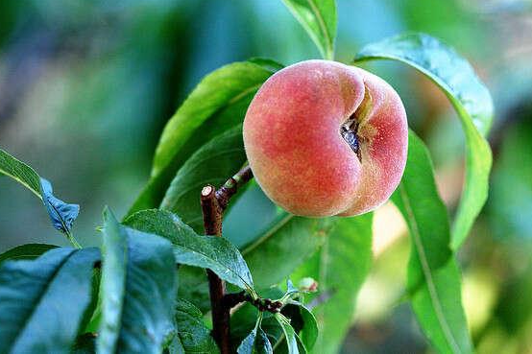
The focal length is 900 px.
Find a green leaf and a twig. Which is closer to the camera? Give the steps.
Green leaf: at (462, 103), depth ~ 38.3 cm
Twig: at (233, 185), depth ~ 34.3 cm
Depths: 34.3 < 38.3
Closer: twig
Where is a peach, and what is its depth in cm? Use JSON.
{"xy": [326, 139], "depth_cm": 32.7}
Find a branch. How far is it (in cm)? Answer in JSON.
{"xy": [253, 301], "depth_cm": 34.1}
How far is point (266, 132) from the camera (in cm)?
32.9
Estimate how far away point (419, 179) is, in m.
0.430
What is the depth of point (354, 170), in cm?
33.2
